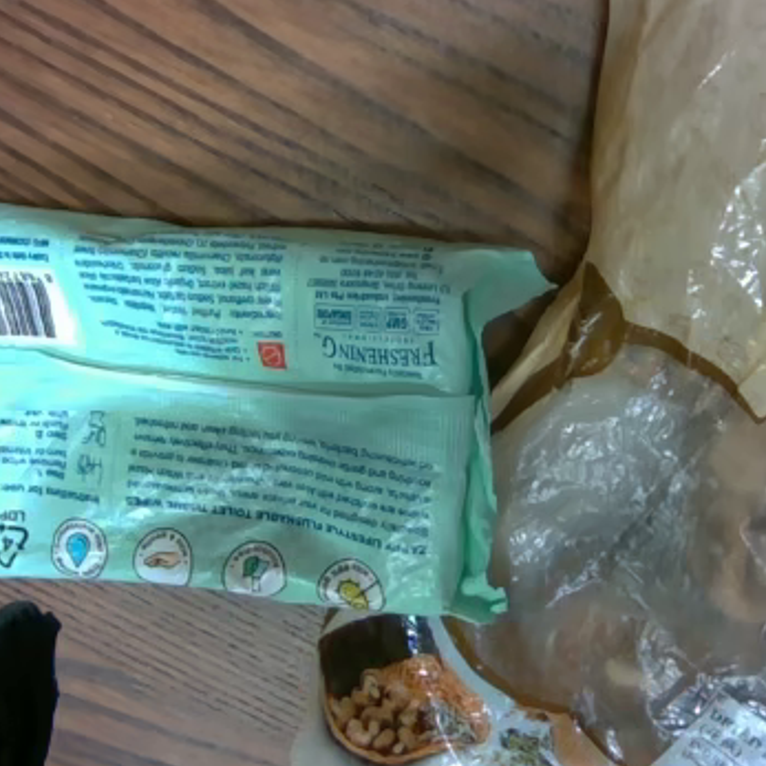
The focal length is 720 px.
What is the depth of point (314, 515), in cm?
13.3
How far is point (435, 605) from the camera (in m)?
0.13
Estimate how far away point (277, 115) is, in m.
0.14
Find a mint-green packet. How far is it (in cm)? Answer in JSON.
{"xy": [221, 380], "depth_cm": 13.3}
